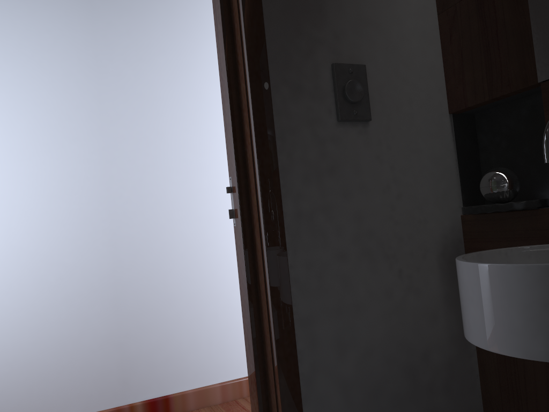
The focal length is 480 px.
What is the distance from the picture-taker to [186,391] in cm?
265

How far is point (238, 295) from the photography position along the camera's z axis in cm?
282

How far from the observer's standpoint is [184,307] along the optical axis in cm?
269

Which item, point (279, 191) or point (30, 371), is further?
point (30, 371)

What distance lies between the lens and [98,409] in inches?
97.1

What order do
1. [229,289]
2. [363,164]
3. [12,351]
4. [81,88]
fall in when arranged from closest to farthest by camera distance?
1. [363,164]
2. [12,351]
3. [81,88]
4. [229,289]

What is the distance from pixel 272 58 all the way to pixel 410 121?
47 cm

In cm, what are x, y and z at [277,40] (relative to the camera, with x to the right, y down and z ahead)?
(1, -44, 127)

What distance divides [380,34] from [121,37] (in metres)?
1.77

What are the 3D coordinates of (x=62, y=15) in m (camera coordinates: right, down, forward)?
(-1.13, -1.02, 2.55)

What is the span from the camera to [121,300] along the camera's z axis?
2554mm

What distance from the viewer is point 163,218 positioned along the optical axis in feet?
8.80

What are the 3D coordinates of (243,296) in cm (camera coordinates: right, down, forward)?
(-8, 25, 129)

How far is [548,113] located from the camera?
119 cm

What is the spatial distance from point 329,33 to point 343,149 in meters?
0.33

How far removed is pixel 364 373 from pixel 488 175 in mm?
640

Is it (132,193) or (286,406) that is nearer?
(286,406)

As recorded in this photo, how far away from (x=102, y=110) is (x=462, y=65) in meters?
1.91

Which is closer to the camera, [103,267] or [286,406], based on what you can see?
[286,406]

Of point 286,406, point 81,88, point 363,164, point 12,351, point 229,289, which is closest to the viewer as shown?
point 286,406

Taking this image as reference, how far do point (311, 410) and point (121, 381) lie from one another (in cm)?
164

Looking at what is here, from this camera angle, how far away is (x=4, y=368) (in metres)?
2.31

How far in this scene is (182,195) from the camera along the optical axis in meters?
2.73
